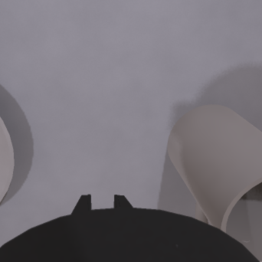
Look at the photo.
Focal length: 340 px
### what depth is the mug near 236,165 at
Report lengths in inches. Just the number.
8

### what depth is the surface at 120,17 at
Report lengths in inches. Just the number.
10

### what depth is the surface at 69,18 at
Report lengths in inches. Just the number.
10

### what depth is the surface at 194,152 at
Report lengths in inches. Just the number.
10

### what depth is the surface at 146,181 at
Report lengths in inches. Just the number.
12

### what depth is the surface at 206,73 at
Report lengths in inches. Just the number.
11

